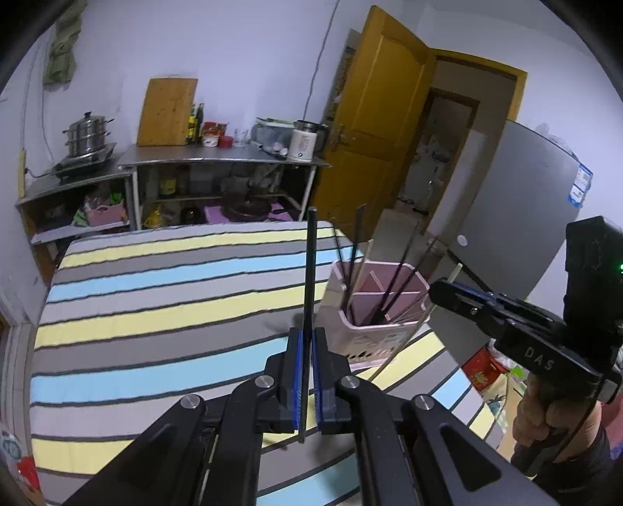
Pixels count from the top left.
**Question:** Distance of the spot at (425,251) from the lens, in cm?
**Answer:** ~247.3 centimetres

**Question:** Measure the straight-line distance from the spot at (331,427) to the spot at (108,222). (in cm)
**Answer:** ~130.5 centimetres

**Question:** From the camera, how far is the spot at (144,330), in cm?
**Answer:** ~30.1 centimetres

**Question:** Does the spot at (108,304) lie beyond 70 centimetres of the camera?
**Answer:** no

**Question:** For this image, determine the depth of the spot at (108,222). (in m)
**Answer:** ~0.856 metres

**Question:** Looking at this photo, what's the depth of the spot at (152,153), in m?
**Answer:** ~0.935 metres

